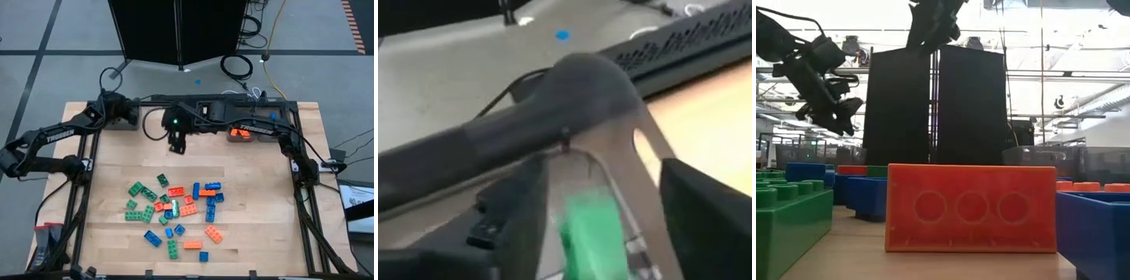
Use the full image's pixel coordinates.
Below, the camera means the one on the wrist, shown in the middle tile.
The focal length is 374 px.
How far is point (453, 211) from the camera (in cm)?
22.0
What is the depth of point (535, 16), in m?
1.416
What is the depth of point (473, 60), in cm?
131.3
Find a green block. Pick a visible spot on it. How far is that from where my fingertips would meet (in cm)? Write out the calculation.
Where the fingertips would meet: pixel (609, 177), depth ≈ 11.0 cm
Green block: pixel (590, 245), depth ≈ 13.7 cm
Forward = object depth - fingertip depth = 13.7 - 11.0 = 2.7 cm
Right of the fingertips ≈ -0.4 cm
Down from the fingertips ≈ 3.0 cm
Total distance = √(forward² + right² + down²) = √(2.7² + (-0.4)² + 3.0²) = 4.1 cm
